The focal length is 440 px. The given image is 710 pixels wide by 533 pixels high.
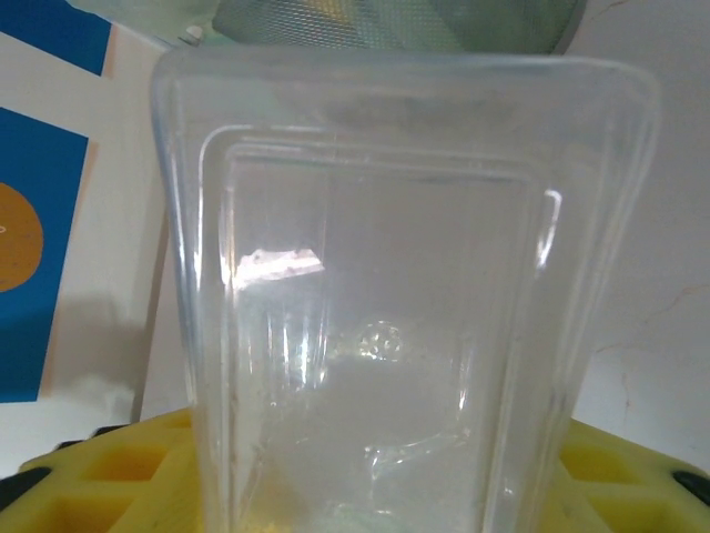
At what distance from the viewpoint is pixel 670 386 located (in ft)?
0.821

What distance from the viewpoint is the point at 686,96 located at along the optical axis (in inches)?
10.66

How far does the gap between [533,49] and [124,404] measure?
76.8 cm

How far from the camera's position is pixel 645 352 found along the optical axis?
0.857ft

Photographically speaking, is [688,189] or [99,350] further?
[99,350]

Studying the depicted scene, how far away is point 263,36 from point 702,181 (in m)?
0.276

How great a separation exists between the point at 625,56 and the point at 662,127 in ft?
0.203

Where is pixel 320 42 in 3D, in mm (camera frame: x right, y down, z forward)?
(-20, -135, 261)

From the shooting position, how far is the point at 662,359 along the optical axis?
25.5 centimetres

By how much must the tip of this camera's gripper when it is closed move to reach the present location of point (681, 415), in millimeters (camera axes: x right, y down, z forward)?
(185, 51, 151)

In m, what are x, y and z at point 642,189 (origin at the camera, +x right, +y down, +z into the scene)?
(0.186, -0.050, 0.277)

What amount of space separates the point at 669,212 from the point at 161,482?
0.309 m

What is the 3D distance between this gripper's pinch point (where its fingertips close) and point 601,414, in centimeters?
24.2

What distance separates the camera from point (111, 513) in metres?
0.056

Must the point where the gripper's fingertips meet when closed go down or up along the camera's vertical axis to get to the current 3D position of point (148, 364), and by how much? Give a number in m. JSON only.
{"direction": "down", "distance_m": 0.135}

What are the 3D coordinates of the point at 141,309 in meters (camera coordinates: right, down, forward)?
(-0.368, 0.074, 0.755)

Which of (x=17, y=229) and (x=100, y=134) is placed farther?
(x=100, y=134)

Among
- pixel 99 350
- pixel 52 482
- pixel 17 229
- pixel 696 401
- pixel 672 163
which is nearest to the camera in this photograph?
pixel 52 482

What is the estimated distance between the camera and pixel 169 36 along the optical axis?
257 mm

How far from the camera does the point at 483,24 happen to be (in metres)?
0.269

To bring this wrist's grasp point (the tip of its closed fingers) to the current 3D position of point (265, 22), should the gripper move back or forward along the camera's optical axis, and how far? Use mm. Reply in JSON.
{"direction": "forward", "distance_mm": 153}

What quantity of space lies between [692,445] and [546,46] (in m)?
0.272

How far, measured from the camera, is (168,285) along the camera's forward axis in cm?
70.0

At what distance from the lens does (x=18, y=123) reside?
0.628 meters

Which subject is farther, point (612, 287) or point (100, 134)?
point (100, 134)

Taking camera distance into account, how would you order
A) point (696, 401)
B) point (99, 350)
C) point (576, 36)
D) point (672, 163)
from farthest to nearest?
point (99, 350)
point (576, 36)
point (672, 163)
point (696, 401)

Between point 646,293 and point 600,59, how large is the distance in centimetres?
16.8
